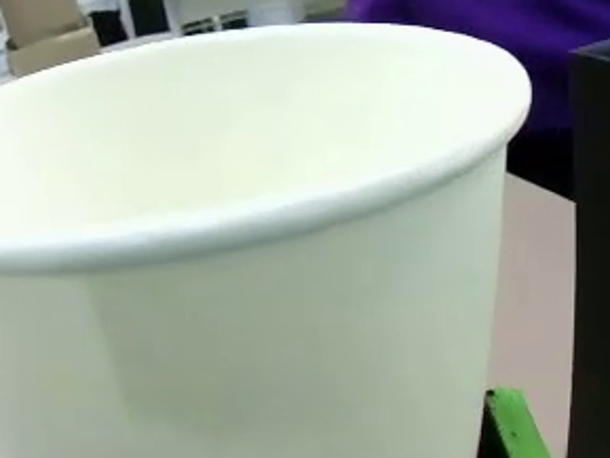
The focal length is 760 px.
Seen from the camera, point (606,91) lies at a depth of 16cm.
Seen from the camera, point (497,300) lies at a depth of 33cm.
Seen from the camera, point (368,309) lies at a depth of 7cm.
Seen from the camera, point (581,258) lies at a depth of 19cm.
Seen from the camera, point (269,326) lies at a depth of 7cm.
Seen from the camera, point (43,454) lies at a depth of 8cm.
